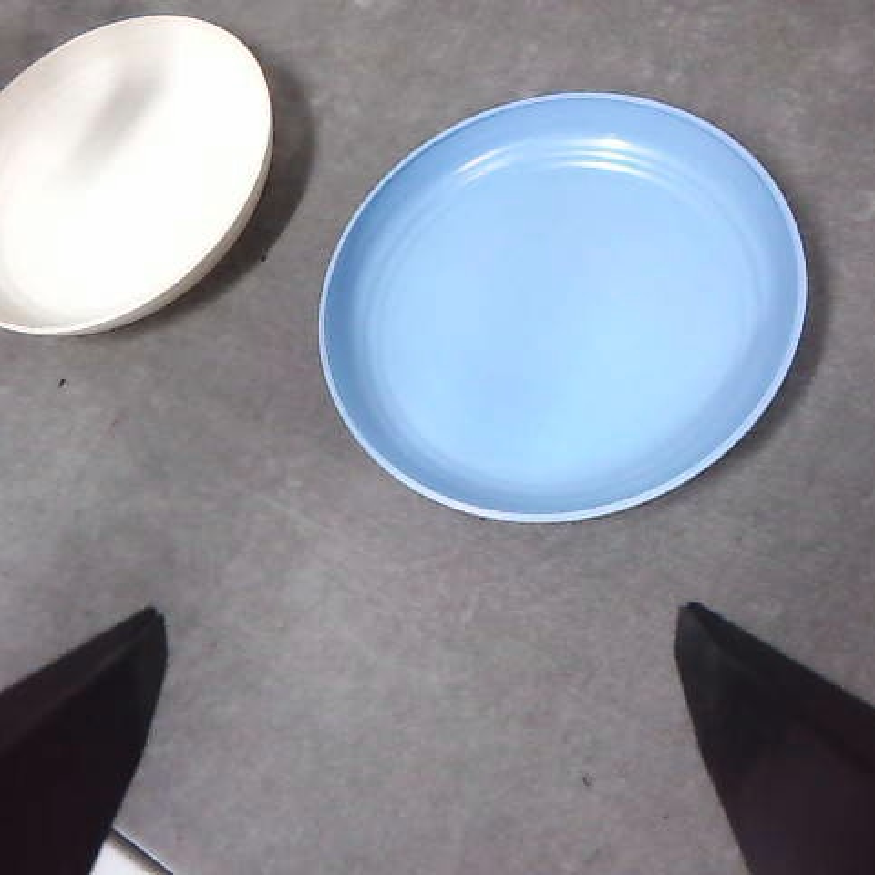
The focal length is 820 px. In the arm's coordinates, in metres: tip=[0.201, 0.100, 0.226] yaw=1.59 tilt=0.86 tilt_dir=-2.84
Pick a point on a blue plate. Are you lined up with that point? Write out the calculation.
Blue plate: at (566, 296)
Spot straight below the gripper: (590, 748)
Offset right in the image ~ 0.007 m (measured parallel to the ground, though from here the point appears left of the landing spot)
Offset up in the image ~ 0.186 m
Image right, in the arm's axes = (cos(yaw), sin(yaw)) = (cos(1.59), sin(1.59)) = (-0.019, 1.000)
Image up, in the arm's axes = (-sin(yaw), cos(yaw)) = (-1.000, -0.019)
Move = offset right * image right + offset up * image up = 0.007 * (-0.019, 1.000) + 0.186 * (-1.000, -0.019) = (-0.186, 0.003) m
New position = tip + move = (0.201, 0.100) + (-0.186, 0.003) = (0.015, 0.103) m
Length of the move = sqrt((-0.186)**2 + 0.003**2) = 0.186 m
Lined up (within 0.02 m)? 0.186 >= 0.02, so no
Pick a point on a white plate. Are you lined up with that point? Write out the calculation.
White plate: at (104, 181)
Spot straight below the gripper: (590, 748)
Offset right in the image ~ -0.241 m
Offset up in the image ~ 0.299 m
Image right, in the arm's axes = (cos(yaw), sin(yaw)) = (cos(1.59), sin(1.59)) = (-0.019, 1.000)
Image up, in the arm's axes = (-sin(yaw), cos(yaw)) = (-1.000, -0.019)
Move = offset right * image right + offset up * image up = -0.241 * (-0.019, 1.000) + 0.299 * (-1.000, -0.019) = (-0.294, -0.247) m
New position = tip + move = (0.201, 0.100) + (-0.294, -0.247) = (-0.093, -0.147) m
Length of the move = sqrt((-0.294)**2 + (-0.247)**2) = 0.384 m
Lined up (within 0.02 m)? 0.384 >= 0.02, so no
